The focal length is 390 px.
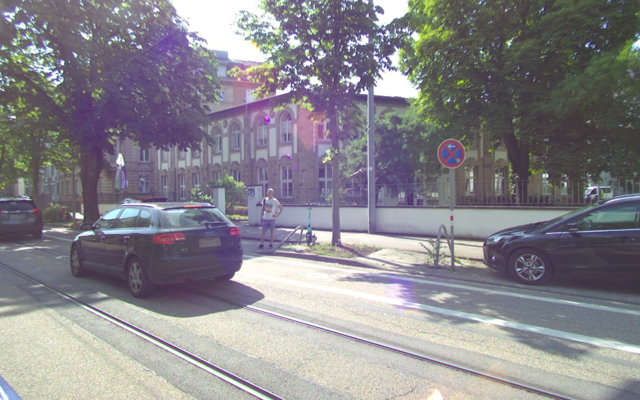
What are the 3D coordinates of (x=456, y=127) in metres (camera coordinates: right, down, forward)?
(6.87, -3.55, 19.83)

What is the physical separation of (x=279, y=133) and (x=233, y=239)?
21342 mm

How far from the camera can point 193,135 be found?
61.5ft

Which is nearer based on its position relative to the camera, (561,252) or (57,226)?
(561,252)

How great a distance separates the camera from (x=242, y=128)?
29070 millimetres

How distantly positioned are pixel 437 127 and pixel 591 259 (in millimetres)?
14281

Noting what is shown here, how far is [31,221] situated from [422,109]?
1827 centimetres

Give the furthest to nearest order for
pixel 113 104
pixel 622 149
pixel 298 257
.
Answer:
pixel 113 104
pixel 622 149
pixel 298 257

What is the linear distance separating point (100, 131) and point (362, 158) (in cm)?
1638

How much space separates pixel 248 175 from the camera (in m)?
28.5

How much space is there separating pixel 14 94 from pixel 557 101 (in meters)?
27.7

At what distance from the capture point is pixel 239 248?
239 inches

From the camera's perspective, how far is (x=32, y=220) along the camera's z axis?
14.2 meters

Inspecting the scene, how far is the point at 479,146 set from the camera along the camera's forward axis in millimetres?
30128

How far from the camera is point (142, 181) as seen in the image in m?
46.5

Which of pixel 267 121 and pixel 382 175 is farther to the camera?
pixel 267 121

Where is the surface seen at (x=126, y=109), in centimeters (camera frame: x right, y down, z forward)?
(-939, -425, 1862)

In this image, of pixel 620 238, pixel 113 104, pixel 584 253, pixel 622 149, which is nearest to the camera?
pixel 620 238

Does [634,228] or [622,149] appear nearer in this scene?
[634,228]

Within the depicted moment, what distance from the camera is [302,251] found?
35.7 feet

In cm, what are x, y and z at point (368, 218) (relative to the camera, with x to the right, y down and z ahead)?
(180, 67, 1459)

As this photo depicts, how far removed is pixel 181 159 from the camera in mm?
35175

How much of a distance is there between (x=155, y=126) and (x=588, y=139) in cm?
2088
